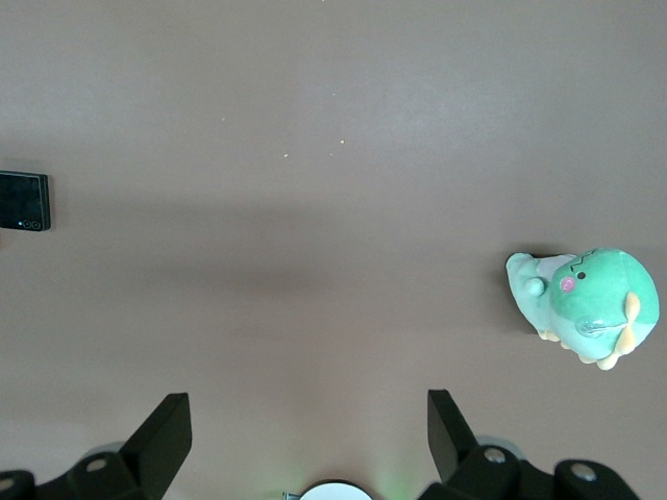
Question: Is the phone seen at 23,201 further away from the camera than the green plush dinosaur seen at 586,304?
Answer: Yes.

